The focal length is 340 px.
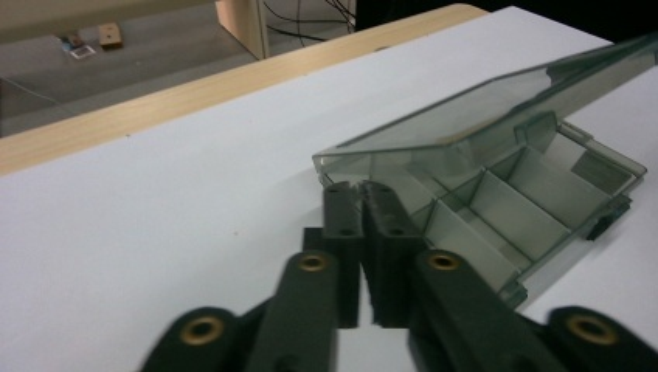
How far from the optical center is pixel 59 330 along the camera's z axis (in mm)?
200

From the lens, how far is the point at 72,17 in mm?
1270

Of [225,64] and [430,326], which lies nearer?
[430,326]

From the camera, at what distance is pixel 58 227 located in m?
0.25

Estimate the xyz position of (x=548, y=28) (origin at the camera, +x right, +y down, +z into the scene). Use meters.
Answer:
(0.329, -0.237, 0.500)

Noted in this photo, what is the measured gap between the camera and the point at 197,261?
233 mm

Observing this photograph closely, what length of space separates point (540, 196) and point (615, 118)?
0.18 meters

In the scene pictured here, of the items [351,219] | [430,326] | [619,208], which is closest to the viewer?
[430,326]

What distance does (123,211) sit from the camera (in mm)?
261

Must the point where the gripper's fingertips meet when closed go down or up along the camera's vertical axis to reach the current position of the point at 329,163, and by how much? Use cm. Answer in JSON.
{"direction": "up", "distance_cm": 2.4}

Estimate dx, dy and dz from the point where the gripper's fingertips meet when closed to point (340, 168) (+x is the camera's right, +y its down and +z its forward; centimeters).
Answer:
(-0.2, -2.0, 12.3)

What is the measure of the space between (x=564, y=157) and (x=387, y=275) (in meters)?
0.26

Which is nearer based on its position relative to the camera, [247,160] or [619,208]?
[619,208]

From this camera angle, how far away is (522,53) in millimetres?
444

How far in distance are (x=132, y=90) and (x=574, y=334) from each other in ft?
6.21

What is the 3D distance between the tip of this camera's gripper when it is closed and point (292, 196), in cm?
16.4

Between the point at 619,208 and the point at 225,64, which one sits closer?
the point at 619,208

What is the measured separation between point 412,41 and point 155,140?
350 millimetres

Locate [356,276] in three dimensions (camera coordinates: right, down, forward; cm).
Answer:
(0.6, 2.2, 8.1)

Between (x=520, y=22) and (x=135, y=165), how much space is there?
22.15 inches

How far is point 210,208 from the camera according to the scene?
0.866 feet

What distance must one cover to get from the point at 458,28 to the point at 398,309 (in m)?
0.52

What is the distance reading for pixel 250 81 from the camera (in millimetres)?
428

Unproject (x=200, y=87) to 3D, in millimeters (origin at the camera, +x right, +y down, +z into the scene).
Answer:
(-160, -124, 419)

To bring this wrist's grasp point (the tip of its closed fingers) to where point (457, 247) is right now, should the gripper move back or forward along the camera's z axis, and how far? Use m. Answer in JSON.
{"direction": "forward", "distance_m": 0.103}

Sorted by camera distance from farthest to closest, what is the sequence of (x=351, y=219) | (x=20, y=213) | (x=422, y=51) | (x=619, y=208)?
(x=422, y=51), (x=20, y=213), (x=619, y=208), (x=351, y=219)

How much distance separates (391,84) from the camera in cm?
38.7
